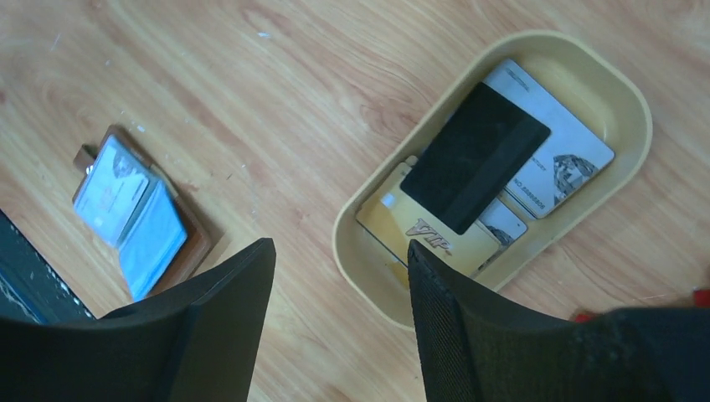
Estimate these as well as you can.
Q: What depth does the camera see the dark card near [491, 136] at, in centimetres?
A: 22.4 centimetres.
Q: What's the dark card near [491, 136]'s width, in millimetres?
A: 53 millimetres.
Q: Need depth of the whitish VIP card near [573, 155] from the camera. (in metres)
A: 0.213 metres.
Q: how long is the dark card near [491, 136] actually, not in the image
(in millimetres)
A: 83 millimetres.
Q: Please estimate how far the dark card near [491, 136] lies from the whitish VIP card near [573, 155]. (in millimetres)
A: 48 millimetres.
